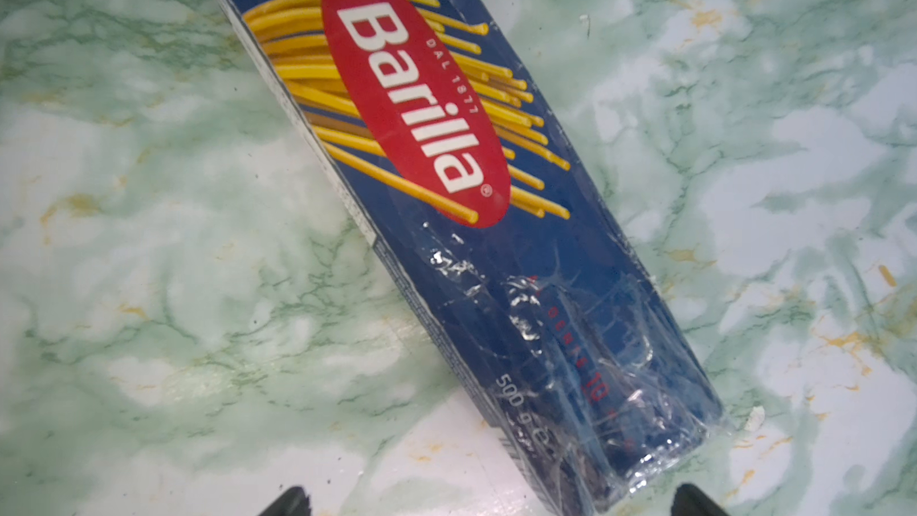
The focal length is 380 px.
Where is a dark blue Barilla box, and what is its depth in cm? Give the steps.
Location: (446, 193)
Endpoints: (376, 253), (563, 134)
Size in pixels = sqrt((563 - 376)**2 + (253 - 134)**2) = 222 px
True size ~ 6.9 cm
Distance = focal length * true size / size in pixels = 380 * 6.9 / 222 = 11.8 cm
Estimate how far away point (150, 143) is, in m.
0.14
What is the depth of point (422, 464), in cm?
14.9
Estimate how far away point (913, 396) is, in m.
0.16
